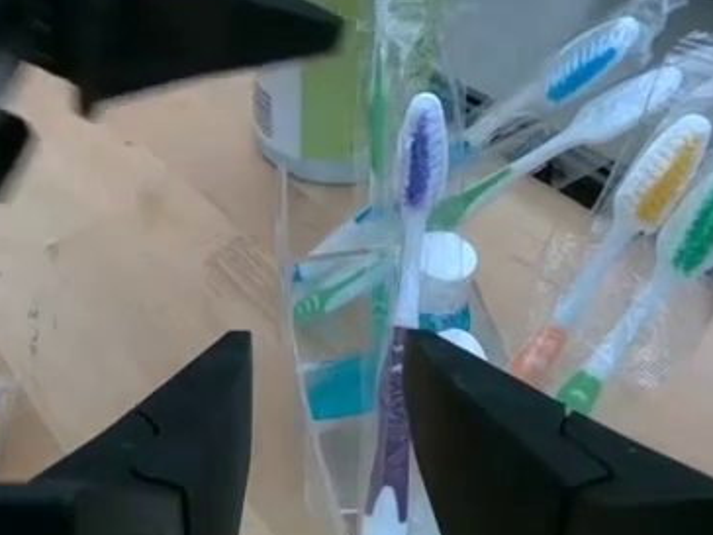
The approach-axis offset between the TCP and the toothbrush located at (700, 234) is 3.7 cm.
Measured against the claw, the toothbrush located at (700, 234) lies right.
